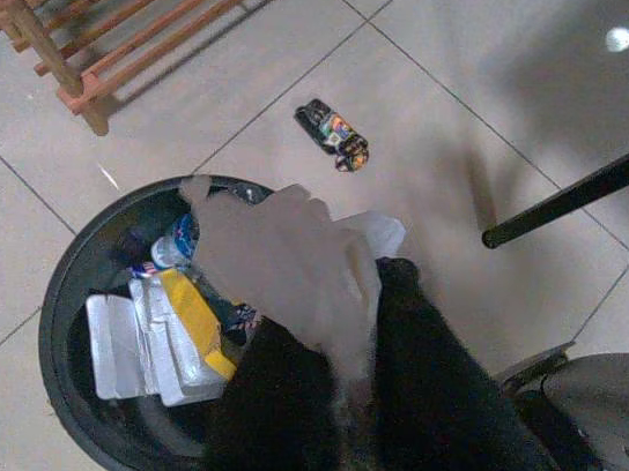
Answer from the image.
Range to the black rubbish bin located at (65, 320)? A rough figure will do. Say it as you would aloud.
Answer: Forty centimetres.
Seen from the camera, which is farther off, the yellow packet located at (195, 320) or point (324, 172)?
Answer: Point (324, 172).
Can you tell how far point (382, 185) is from the camera? A rough figure will do. Say it as you would aloud.
Answer: Seventy-two centimetres.
Estimate the distance between the camera and the white folded carton located at (123, 349). A rough figure will do. Say it as you would aloud.
Answer: Forty-five centimetres.
How far is point (235, 43) from where the picture was taken? A rough figure will do. Say it as you would aloud.
Answer: Seventy-six centimetres.
Need the farther of point (417, 320) and point (428, 269) from the camera.
Answer: Point (428, 269).
